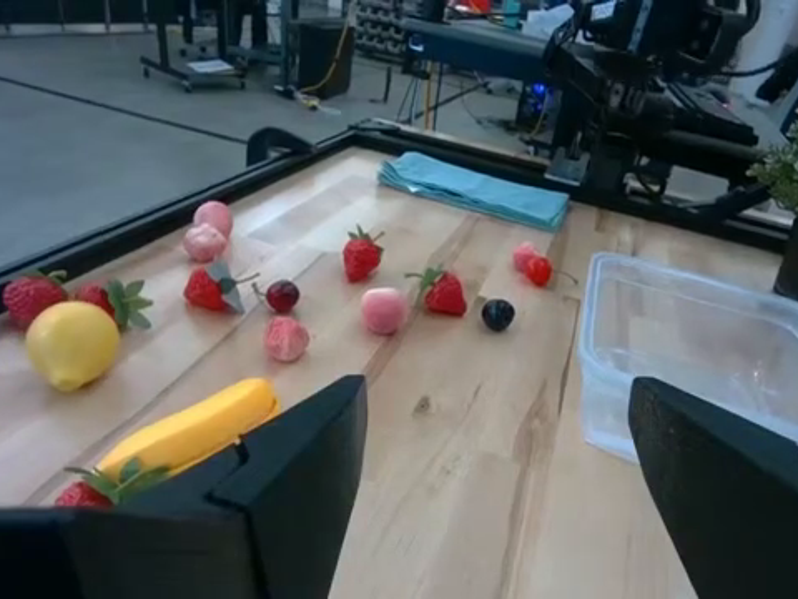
Q1. Which side edge, right or left, would the banana leave the frame through if it took the shortest horizontal path out?
A1. Left.

Q2. Would it be wrong to say the gripper is to the left of the banana in the wrist camera image?
A2. Yes.

Q3. If the arm reached for the image centre instead of the lemon, which way would it be off from the lemon, right or left?
A3. Right.

Q4. To move the lemon farther from the frame's centre, would a left or right pan of the camera help?
A4. Right.

